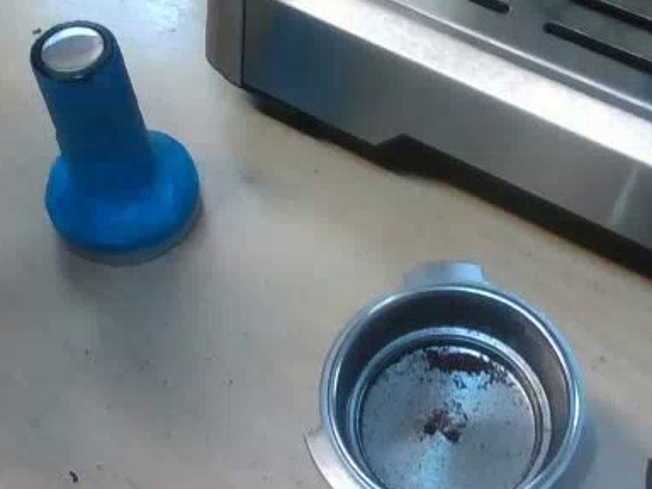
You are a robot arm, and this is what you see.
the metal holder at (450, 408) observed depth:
0.252 metres
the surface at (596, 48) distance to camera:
0.310 metres
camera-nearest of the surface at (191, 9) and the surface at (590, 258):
The surface at (590, 258)
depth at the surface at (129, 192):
0.331 metres
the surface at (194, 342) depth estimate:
0.322 metres
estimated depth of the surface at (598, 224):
0.309 metres
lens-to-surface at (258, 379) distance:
0.312 metres
